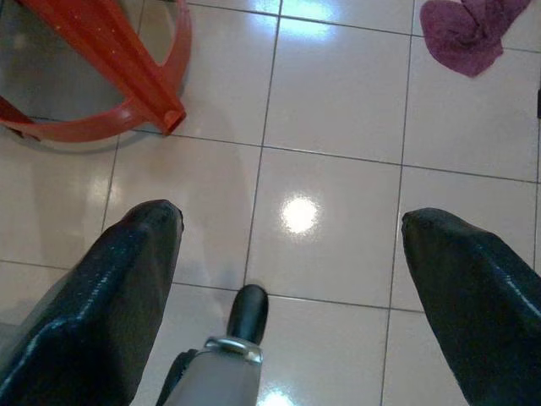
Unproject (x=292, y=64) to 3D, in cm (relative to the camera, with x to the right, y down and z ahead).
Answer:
(4.1, -27.2, 69.1)

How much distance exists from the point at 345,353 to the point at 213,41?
2.162 ft

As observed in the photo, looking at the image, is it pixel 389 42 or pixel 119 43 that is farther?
pixel 389 42

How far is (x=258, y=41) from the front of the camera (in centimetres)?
69.3

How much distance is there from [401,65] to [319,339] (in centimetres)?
56.6

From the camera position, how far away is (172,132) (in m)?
0.675

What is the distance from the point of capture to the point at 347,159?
0.674 meters

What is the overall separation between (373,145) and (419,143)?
94mm

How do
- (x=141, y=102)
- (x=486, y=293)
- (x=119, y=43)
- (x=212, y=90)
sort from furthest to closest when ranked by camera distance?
1. (x=212, y=90)
2. (x=141, y=102)
3. (x=119, y=43)
4. (x=486, y=293)

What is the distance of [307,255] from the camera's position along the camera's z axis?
65.3 centimetres

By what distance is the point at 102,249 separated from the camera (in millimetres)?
67

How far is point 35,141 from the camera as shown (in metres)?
0.670

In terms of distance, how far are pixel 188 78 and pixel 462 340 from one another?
699 millimetres

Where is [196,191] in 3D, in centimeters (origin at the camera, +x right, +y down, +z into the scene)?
(-14.6, -1.5, 66.3)

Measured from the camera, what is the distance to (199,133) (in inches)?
26.61

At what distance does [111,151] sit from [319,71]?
1.456ft

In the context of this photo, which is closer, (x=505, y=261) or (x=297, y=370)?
(x=505, y=261)

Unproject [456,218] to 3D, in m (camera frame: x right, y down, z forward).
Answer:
(0.046, 0.005, 0.086)

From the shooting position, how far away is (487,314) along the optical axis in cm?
6.6

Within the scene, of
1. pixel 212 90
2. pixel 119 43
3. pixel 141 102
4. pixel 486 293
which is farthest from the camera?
pixel 212 90

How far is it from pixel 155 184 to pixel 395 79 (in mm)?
524

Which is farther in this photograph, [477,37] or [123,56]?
[477,37]

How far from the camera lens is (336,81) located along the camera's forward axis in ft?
2.260
